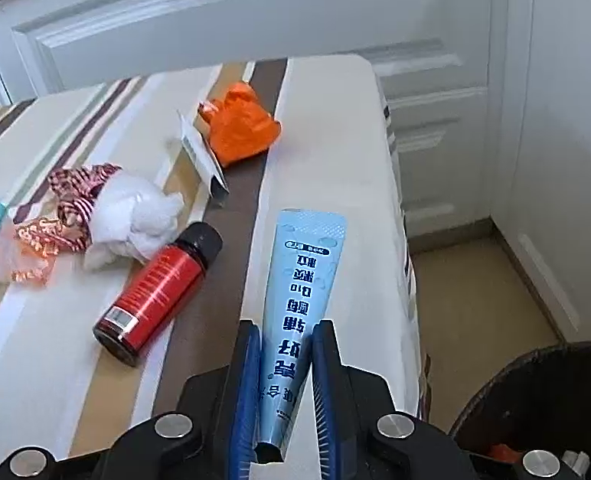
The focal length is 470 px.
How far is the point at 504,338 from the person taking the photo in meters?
0.825

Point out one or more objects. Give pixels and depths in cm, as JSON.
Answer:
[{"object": "desk", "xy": [41, 400], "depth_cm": 17.2}, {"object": "wrappers", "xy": [72, 216], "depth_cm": 23.1}]

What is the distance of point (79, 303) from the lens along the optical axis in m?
0.212

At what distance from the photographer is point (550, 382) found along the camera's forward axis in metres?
0.349

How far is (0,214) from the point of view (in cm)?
17.9

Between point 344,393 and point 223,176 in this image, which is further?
point 223,176

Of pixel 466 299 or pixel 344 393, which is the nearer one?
pixel 344 393

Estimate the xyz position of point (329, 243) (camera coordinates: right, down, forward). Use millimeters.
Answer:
(11, 1, 152)

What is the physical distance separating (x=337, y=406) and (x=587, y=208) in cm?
65.4

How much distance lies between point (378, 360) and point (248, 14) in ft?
1.867

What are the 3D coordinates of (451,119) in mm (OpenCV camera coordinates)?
(273, -208, 777)

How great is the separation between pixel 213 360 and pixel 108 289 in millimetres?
72

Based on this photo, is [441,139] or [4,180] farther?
[441,139]

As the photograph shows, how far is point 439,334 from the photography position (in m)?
0.866

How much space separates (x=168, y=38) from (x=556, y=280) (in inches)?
28.73

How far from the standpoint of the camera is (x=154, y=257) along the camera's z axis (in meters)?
0.199

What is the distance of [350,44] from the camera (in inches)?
25.92

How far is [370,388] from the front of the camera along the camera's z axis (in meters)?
0.095
